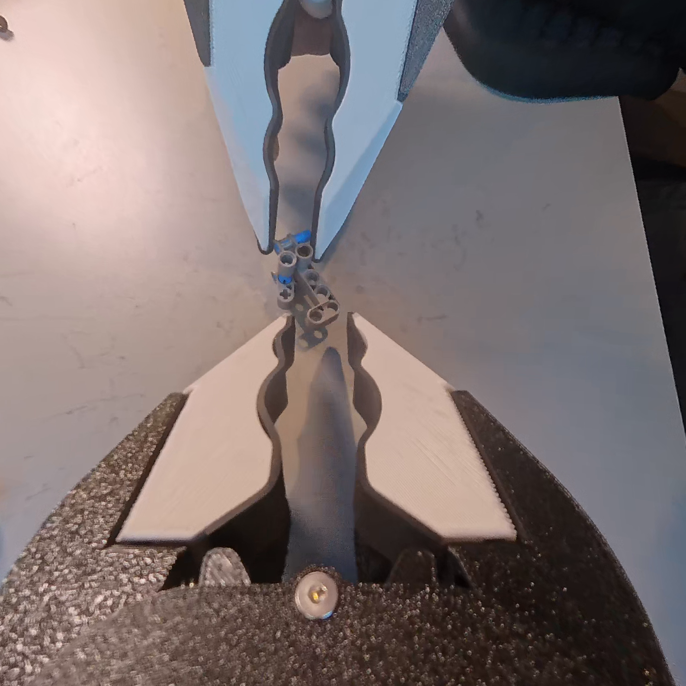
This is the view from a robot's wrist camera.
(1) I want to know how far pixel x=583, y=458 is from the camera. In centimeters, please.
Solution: 17.7 centimeters
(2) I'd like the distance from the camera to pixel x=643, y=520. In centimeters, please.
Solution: 17.1 centimeters
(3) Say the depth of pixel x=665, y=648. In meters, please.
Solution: 0.153 meters
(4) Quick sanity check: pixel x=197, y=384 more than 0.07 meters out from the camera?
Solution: Yes
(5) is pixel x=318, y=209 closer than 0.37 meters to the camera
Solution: Yes
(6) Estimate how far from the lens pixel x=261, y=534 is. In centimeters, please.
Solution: 6.9 centimeters
